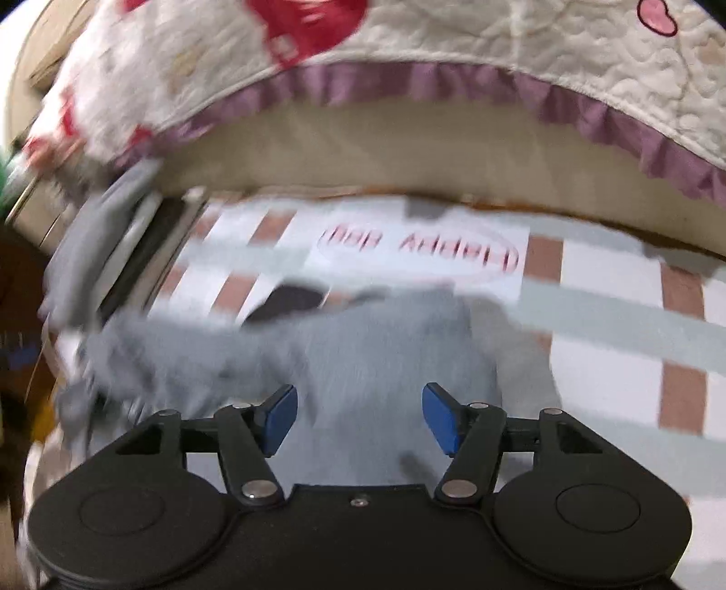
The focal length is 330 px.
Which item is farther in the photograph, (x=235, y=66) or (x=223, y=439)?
(x=235, y=66)

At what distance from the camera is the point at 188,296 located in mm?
577

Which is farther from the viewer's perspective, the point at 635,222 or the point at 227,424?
the point at 635,222

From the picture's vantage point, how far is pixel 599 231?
32.7 cm

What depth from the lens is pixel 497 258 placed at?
38.4cm

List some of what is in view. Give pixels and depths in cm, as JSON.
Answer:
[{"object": "purple frill", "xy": [453, 86], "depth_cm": 25.6}]

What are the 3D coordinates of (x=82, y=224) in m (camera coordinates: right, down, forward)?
(-0.595, -0.183, 0.536)

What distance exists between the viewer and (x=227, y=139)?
0.48m

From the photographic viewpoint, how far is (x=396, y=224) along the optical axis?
0.46 meters

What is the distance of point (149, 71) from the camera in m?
0.37

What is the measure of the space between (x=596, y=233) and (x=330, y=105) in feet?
1.18

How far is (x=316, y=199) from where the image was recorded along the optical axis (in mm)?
552

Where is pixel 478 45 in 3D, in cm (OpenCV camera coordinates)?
(10.3, -22.3, 20.7)

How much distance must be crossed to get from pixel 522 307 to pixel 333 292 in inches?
9.40

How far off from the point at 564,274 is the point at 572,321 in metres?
0.06

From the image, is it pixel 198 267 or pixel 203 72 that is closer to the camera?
pixel 203 72

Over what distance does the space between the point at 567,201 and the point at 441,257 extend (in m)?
0.17

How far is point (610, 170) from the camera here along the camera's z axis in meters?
0.24
